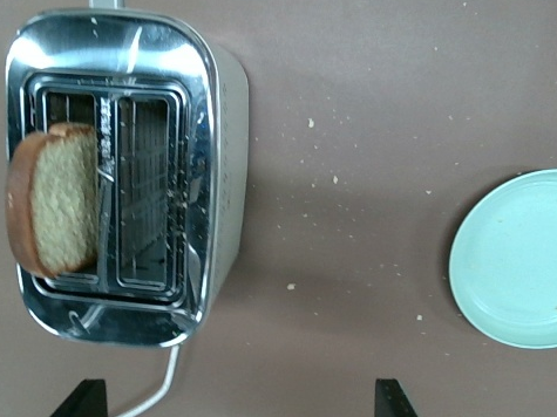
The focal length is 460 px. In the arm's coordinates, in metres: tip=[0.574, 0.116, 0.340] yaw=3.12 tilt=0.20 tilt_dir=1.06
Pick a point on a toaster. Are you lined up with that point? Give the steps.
Toaster: at (122, 165)
Where the gripper would land: (291, 191)
Gap right in the image ~ -0.112 m
Gap up in the image ~ 0.055 m
Image right, in the arm's axes = (cos(yaw), sin(yaw)) = (cos(3.12), sin(3.12)) = (-1.000, 0.022)
Image up, in the arm's axes = (-sin(yaw), cos(yaw)) = (-0.022, -1.000)
Move = gap right * image right + gap up * image up = -0.112 * (-1.000, 0.022) + 0.055 * (-0.022, -1.000) = (0.111, -0.057) m
Target = tip + move = (0.574, 0.116) + (0.111, -0.057) = (0.685, 0.059) m
Length of the move = sqrt(0.111**2 + (-0.057)**2) = 0.125 m
Lined up (within 0.02 m)? 0.125 >= 0.02, so no
